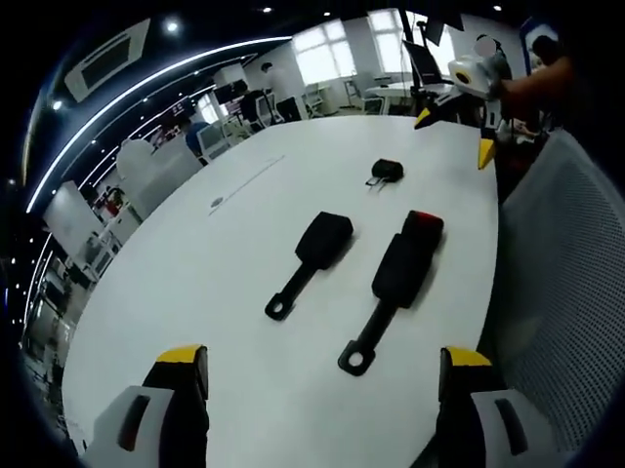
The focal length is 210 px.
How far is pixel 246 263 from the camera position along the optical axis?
1.015ft

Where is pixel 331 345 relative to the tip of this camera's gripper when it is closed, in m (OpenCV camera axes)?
(0.006, 0.041, 0.079)

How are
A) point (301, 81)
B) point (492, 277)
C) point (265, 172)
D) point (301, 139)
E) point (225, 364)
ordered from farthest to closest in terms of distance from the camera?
point (301, 81) → point (301, 139) → point (265, 172) → point (225, 364) → point (492, 277)

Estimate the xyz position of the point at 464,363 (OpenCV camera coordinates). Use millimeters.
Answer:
(68, 55, 70)

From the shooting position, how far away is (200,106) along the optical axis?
9.370ft

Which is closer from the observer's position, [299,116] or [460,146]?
[460,146]

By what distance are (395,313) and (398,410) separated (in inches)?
4.01

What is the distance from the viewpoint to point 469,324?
0.162m

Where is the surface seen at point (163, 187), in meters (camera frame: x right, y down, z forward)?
(-0.857, -0.328, 0.846)

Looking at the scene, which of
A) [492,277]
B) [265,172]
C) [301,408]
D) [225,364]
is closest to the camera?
[301,408]

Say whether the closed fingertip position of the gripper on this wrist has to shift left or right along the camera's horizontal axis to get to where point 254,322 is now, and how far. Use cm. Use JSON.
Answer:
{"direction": "left", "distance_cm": 8.7}

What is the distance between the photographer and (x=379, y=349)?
0.586 ft

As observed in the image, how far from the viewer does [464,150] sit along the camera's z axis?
37.4 cm

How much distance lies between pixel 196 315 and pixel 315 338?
197mm

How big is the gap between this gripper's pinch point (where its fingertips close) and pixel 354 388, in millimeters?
88

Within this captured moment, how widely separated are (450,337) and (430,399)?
2.53 inches

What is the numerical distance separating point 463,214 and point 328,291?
22.9 centimetres

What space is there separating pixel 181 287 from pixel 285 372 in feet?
0.887

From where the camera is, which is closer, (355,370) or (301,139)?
(355,370)

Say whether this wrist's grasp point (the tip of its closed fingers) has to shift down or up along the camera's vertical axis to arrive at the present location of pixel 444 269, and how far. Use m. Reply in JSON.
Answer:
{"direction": "up", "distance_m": 0.033}

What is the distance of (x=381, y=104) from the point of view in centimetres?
165.0

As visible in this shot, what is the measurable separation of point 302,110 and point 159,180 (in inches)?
127.79

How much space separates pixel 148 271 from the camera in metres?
0.400

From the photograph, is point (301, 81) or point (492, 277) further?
point (301, 81)

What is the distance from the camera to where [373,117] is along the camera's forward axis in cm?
66.9

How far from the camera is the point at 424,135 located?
0.470m

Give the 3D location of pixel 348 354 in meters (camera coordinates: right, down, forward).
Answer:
(0.026, 0.103, 0.180)
